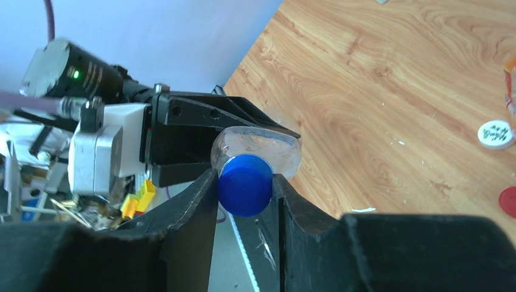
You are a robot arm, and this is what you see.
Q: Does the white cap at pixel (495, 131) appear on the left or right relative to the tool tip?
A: Right.
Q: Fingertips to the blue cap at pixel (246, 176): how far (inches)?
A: 0.6 inches.
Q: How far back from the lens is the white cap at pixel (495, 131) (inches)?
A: 10.8 inches.
